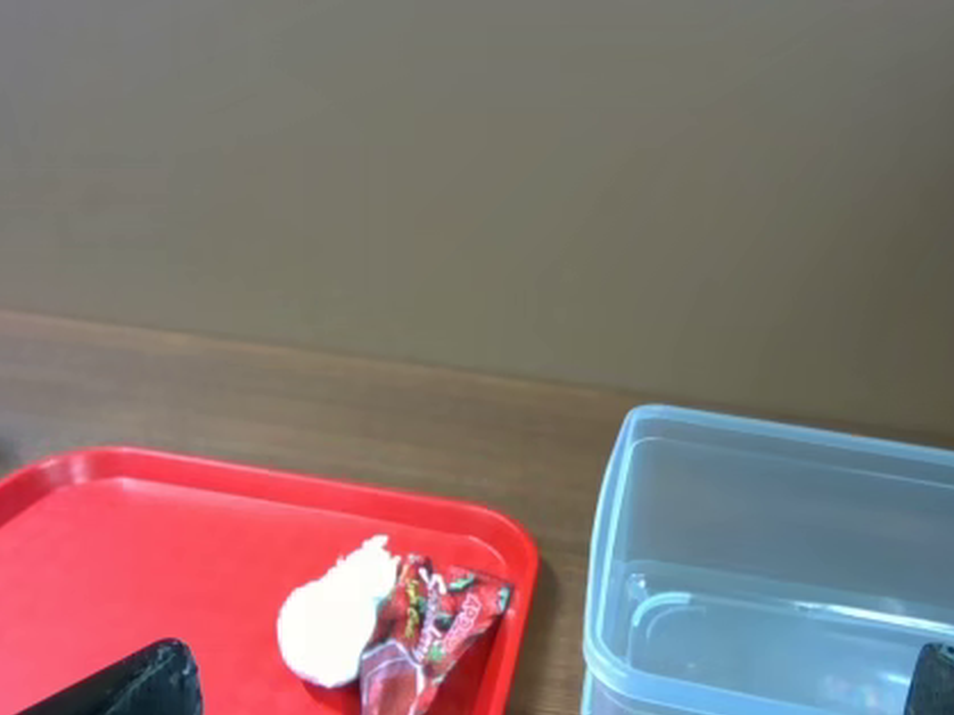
<question>How far the fingers are from the red serving tray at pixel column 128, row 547? No need to be exact. Spell it out.</question>
<answer>thirty-seven centimetres</answer>
<question>How far ahead along the tool axis is the red-and-white crinkly snack wrapper from the TCP? No need to be exact. Spell it out.</question>
<answer>twenty-one centimetres</answer>
<question>To grab the red-and-white crinkly snack wrapper, do I steer left or right?</question>
<answer>left</answer>
